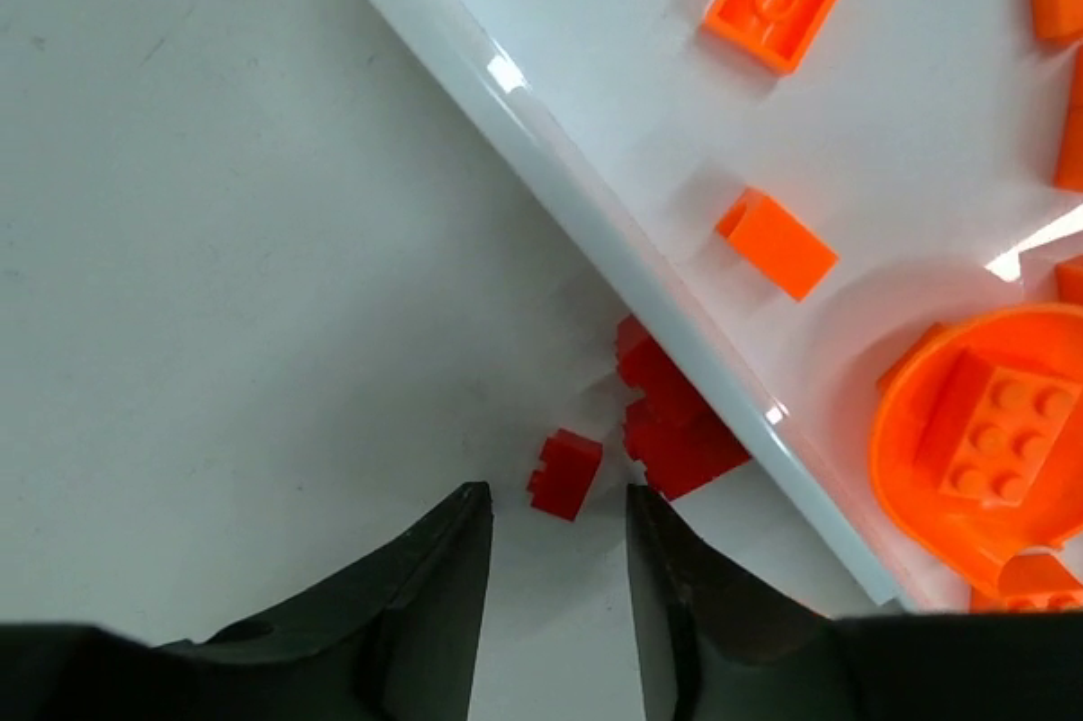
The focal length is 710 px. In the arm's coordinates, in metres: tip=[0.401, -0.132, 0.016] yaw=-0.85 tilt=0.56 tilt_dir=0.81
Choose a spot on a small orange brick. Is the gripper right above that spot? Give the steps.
Small orange brick: at (1001, 416)
Spot straight below the gripper: (553, 498)
Gap right in the picture ≈ 0.077 m
Gap up in the picture ≈ 0.027 m
Picture right, in the arm's axes = (cos(yaw), sin(yaw)) = (cos(-0.85), sin(-0.85)) = (0.660, -0.751)
Picture up, in the arm's axes = (-sin(yaw), cos(yaw)) = (0.751, 0.660)
Move = gap right × picture right + gap up × picture up = 0.077 × (0.660, -0.751) + 0.027 × (0.751, 0.660) = (0.071, -0.040) m
New position = tip + move = (0.401, -0.132) + (0.071, -0.040) = (0.472, -0.172) m
Length of the move = √(0.071² + (-0.040)²) = 0.081 m
Lined up (within 0.02 m)? 0.081 ≥ 0.02, so no
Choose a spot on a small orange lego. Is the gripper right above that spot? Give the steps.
Small orange lego: at (758, 227)
Spot straight below the gripper: (553, 498)
Gap right in the picture ≈ 0.035 m
Gap up in the picture ≈ 0.057 m
Picture right, in the arm's axes = (cos(yaw), sin(yaw)) = (cos(-0.85), sin(-0.85)) = (0.660, -0.751)
Picture up, in the arm's axes = (-sin(yaw), cos(yaw)) = (0.751, 0.660)
Move = gap right × picture right + gap up × picture up = 0.035 × (0.660, -0.751) + 0.057 × (0.751, 0.660) = (0.066, 0.011) m
New position = tip + move = (0.401, -0.132) + (0.066, 0.011) = (0.467, -0.121) m
Length of the move = √(0.066² + 0.011²) = 0.067 m
Lined up (within 0.02 m)? 0.067 ≥ 0.02, so no
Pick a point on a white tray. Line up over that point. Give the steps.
White tray: at (909, 142)
Spot straight below the gripper: (553, 498)
Gap right in the picture ≈ 0.063 m
Gap up in the picture ≈ 0.070 m
Picture right, in the arm's axes = (cos(yaw), sin(yaw)) = (cos(-0.85), sin(-0.85)) = (0.660, -0.751)
Picture up, in the arm's axes = (-sin(yaw), cos(yaw)) = (0.751, 0.660)
Move = gap right × picture right + gap up × picture up = 0.063 × (0.660, -0.751) + 0.070 × (0.751, 0.660) = (0.094, -0.001) m
New position = tip + move = (0.401, -0.132) + (0.094, -0.001) = (0.495, -0.133) m
Length of the move = √(0.094² + (-0.001)²) = 0.094 m
Lined up before moving (within 0.02 m)? 0.094 ≥ 0.02, so no
